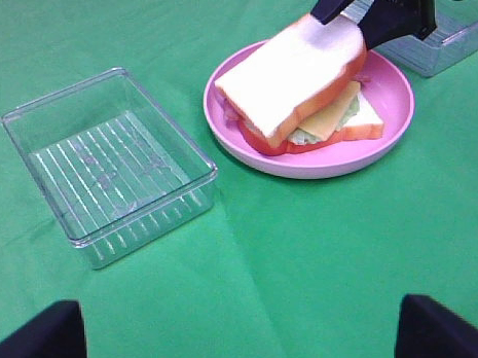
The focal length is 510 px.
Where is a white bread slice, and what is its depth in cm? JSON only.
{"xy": [296, 73], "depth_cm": 48.8}
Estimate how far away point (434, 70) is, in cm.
57.0
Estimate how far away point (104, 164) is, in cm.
50.9
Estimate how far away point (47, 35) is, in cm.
67.1
